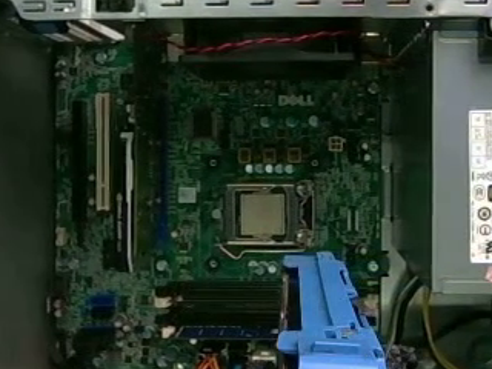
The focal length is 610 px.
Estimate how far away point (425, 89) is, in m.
0.326
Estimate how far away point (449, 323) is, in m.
0.453
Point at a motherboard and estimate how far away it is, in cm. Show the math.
Location: (196, 179)
Edge pixels: (57, 205), (382, 205)
Size in pixels = 382 - 57 = 325 px
Actual size ≈ 24.1 cm
Distance from the camera = focal length × actual size / size in pixels = 610 × 24.1 / 325 = 45.2 cm
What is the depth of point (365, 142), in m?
0.447
